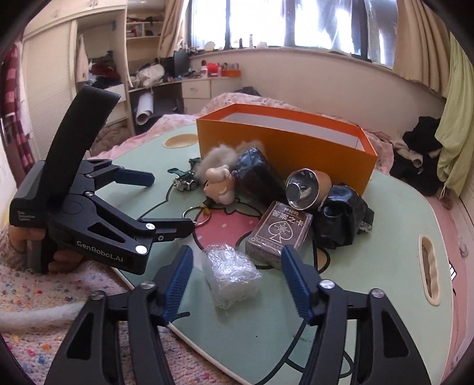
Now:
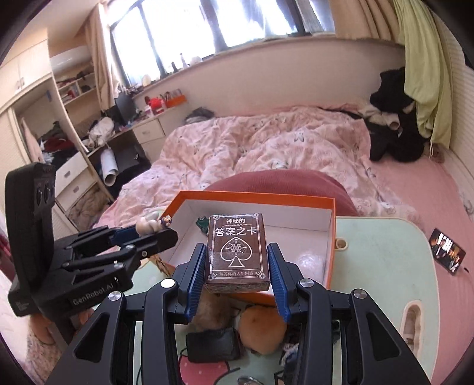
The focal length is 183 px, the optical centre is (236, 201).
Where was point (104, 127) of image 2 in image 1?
[155, 72]
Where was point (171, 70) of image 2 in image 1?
[236, 46]
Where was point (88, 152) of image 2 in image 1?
[131, 87]
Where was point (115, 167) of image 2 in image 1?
[151, 110]
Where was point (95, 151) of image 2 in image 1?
[137, 90]
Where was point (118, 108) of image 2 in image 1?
[174, 60]
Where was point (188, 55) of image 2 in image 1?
[257, 39]
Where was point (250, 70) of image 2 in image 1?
[308, 71]
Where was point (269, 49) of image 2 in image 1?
[331, 60]
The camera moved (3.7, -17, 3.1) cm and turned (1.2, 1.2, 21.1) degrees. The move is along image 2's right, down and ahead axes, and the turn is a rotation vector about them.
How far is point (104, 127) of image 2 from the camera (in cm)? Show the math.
Match in image 1: (155, 72)
Lens distortion: too large to triangulate
Depth ≈ 142.4 cm
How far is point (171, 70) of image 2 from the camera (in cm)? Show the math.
Match in image 1: (236, 46)
Lens distortion: too large to triangulate
Depth ≈ 131.2 cm
